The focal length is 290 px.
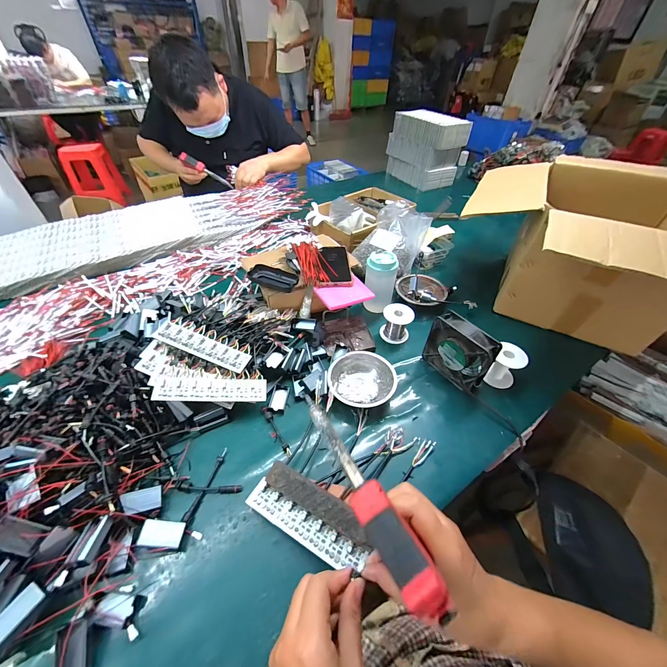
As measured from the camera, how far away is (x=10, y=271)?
0.74 metres

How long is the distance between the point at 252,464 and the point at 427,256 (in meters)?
0.76

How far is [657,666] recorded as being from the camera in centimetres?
24.8

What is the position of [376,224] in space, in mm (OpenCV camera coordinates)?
(127, -325, 862)

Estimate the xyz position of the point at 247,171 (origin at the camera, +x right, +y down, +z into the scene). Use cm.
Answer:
(-31.8, -59.8, 106.7)

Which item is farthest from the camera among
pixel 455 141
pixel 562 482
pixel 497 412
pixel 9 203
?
pixel 9 203

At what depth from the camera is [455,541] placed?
0.815ft

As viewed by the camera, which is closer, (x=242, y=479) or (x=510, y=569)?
(x=242, y=479)

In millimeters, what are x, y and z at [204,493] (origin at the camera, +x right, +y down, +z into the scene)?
(-194, 241, 434)

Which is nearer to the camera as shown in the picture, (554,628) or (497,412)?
(554,628)

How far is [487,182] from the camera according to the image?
0.78 m

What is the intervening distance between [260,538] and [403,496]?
25.3 centimetres

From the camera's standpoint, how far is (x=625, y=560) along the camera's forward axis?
51.3cm

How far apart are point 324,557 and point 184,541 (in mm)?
194

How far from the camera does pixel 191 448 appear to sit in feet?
1.57

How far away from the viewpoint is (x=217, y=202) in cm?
102.7

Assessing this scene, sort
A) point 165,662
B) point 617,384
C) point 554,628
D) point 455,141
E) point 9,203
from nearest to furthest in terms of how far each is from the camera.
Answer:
point 554,628
point 165,662
point 617,384
point 455,141
point 9,203

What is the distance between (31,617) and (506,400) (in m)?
0.72

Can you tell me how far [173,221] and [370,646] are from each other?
1105mm

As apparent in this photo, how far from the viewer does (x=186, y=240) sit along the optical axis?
34.31 inches

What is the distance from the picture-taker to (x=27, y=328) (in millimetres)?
630

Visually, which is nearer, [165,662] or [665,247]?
[165,662]
